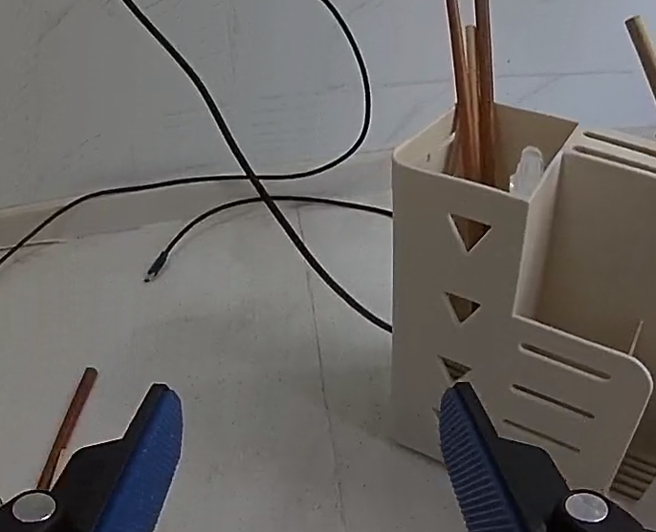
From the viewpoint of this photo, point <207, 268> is 45.1 centimetres away.
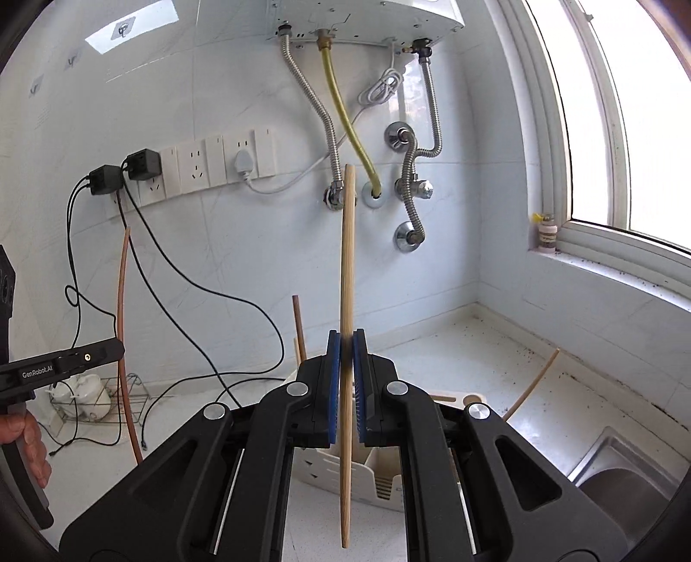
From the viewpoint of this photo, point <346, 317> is 12.5 centimetres away.
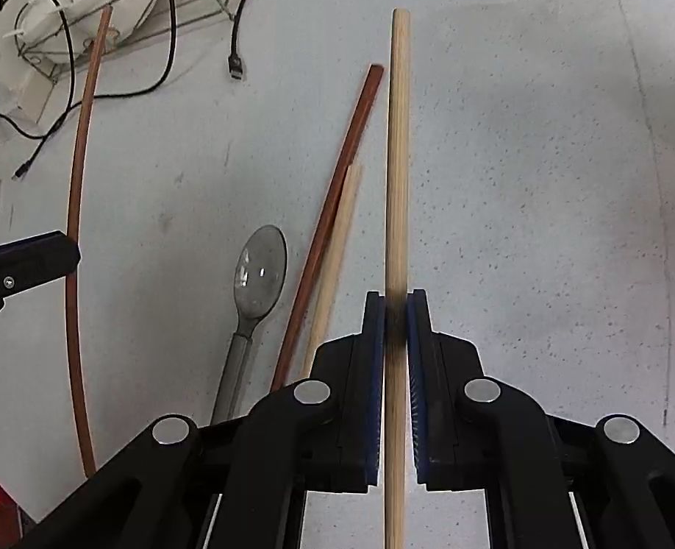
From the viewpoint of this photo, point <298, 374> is 22.5 centimetres away.
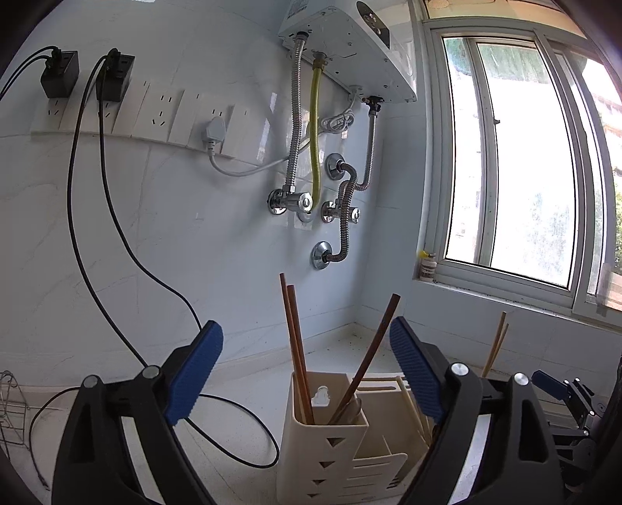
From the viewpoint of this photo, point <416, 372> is 8.2 centimetres away.
